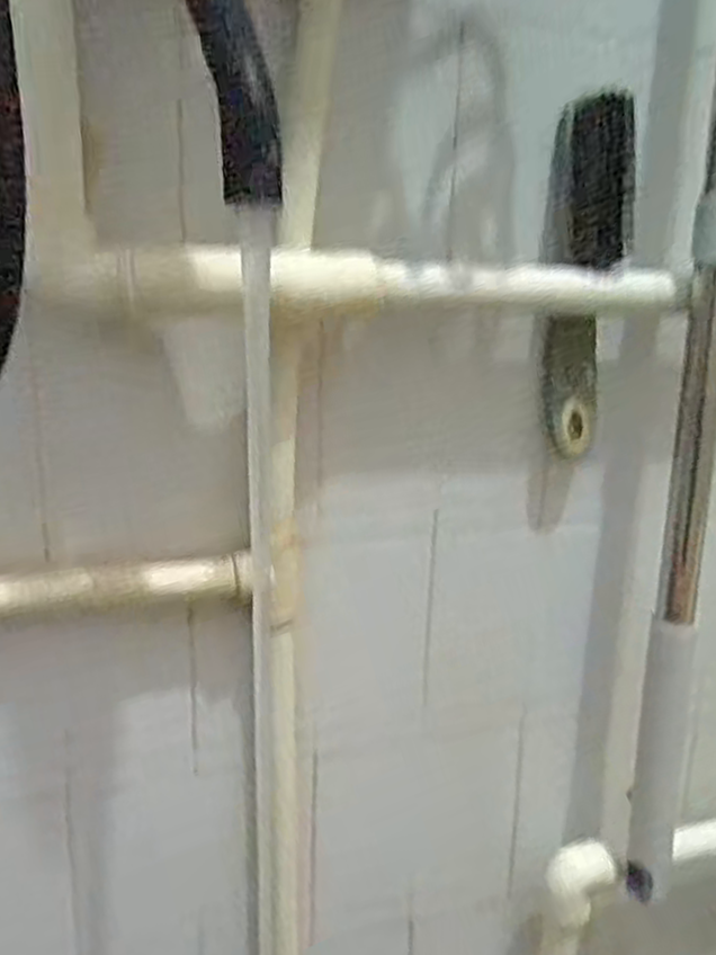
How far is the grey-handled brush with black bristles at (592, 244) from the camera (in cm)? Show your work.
Endpoints: (599, 91), (575, 457)
Actual size ≈ 21.8 cm
Apparent size = √((599 - 575)² + (457 - 91)²) = 367 px
Focal length ≈ 870 px
Distance = focal length · actual size / apparent size = 870 · 21.8 / 367 = 51.7 cm
